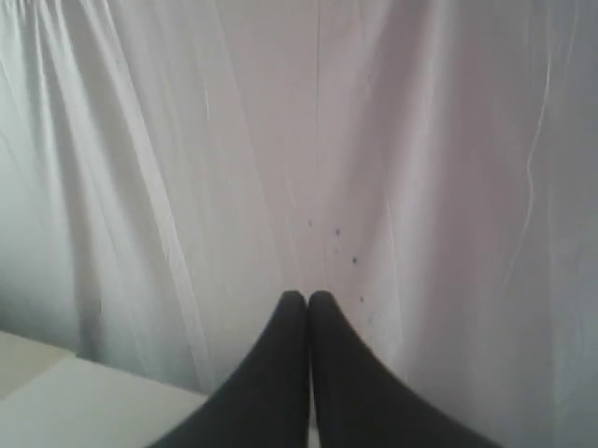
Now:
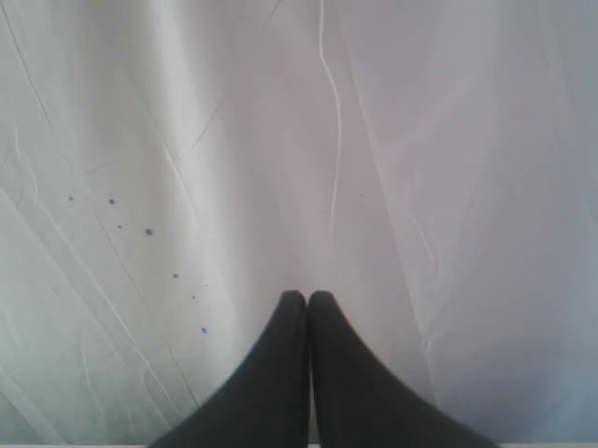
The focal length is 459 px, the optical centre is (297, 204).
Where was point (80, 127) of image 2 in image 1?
[336, 180]
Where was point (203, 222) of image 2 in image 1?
[400, 263]
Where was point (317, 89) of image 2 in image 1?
[519, 192]
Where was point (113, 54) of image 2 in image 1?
[377, 140]
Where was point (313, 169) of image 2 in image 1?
[500, 245]
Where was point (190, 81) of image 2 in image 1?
[425, 167]
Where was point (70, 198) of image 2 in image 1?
[310, 224]
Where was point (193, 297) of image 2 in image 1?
[372, 317]
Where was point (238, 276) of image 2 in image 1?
[414, 310]
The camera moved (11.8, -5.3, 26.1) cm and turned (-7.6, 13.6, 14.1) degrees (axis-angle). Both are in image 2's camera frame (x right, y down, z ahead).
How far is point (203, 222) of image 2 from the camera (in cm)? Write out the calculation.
Same point in image 1: (400, 263)
Lens distortion: small
With the camera's turn undone = (400, 263) rotated by (7.6, -13.6, -14.1) degrees = (294, 189)
Shift in x = 294 − 203 = 91 px
Pixels from centre = 294 − 297 = -3 px
Depth = (focal length × move right − pixels from centre × move ahead) / shift = (459 × 11.8 − (-3) × 26.1) / 91 = (5416.2 − (-78.3)) / 91 = 5494.5 / 91 = 60.4 cm
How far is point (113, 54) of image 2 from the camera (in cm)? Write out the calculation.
Same point in image 1: (377, 140)
Lens distortion: small
With the camera's turn undone = (377, 140) rotated by (7.6, -13.6, -14.1) degrees = (243, 73)
Shift in x = 243 − 113 = 130 px
Pixels from centre = 243 − 297 = -54 px
Depth = (focal length × move right − pixels from centre × move ahead) / shift = (459 × 11.8 − (-54) × 26.1) / 130 = (5416.2 − (-1409.4)) / 130 = 6825.6 / 130 = 52.5 cm
